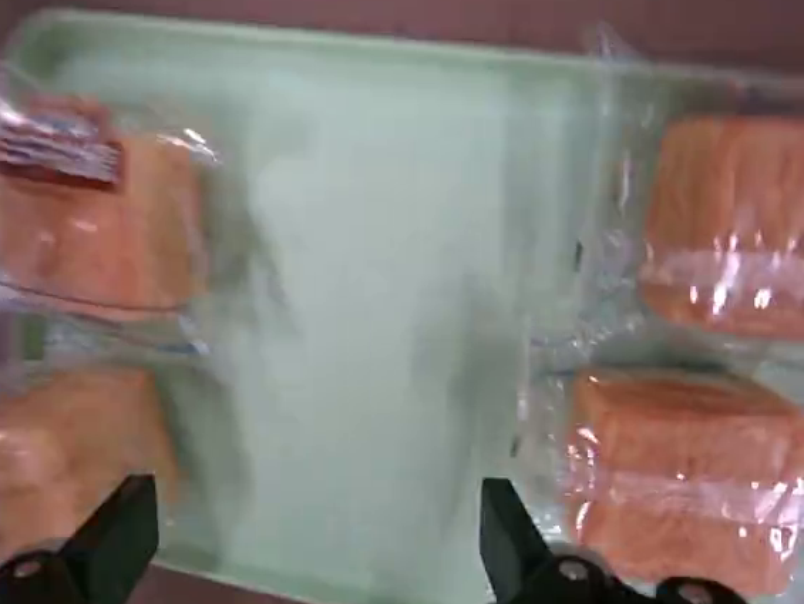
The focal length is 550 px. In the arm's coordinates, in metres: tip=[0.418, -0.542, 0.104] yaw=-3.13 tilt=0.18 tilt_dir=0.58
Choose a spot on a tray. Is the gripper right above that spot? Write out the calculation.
Tray: at (363, 314)
Where the gripper would land: (371, 365)
Gap right in the picture ≈ -0.004 m
Gap up in the picture ≈ 0.025 m
Picture right, in the arm's axes = (cos(yaw), sin(yaw)) = (cos(-3.13), sin(-3.13)) = (-1.000, -0.012)
Picture up, in the arm's axes = (-sin(yaw), cos(yaw)) = (0.012, -1.000)
Move = gap right × picture right + gap up × picture up = -0.004 × (-1.000, -0.012) + 0.025 × (0.012, -1.000) = (0.004, -0.025) m
New position = tip + move = (0.418, -0.542) + (0.004, -0.025) = (0.422, -0.567) m
Length of the move = √(0.004² + (-0.025)²) = 0.025 m
Lined up (within 0.02 m)? 0.025 ≥ 0.02, so no
